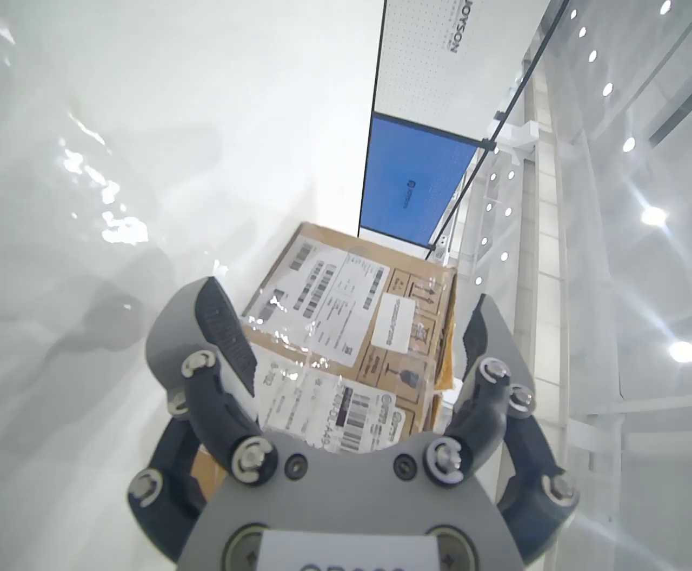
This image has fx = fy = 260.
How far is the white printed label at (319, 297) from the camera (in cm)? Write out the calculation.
Actual size ≈ 9.4 cm
Edges: (271, 280), (371, 317)
Size in the image = √((371 - 271)² + (317 - 280)²) = 107 px
Distance from the camera = focal length × actual size / size in the image = 260 × 9.4 / 107 = 22.8 cm
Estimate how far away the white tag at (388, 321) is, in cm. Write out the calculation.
Actual size ≈ 3.0 cm
Edges: (376, 318), (411, 327)
Size in the image = √((411 - 376)² + (327 - 318)²) = 36 px
Distance from the camera = focal length × actual size / size in the image = 260 × 3.0 / 36 = 21.7 cm
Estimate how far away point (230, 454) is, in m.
0.063
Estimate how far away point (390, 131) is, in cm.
225.7
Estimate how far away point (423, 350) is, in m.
0.209
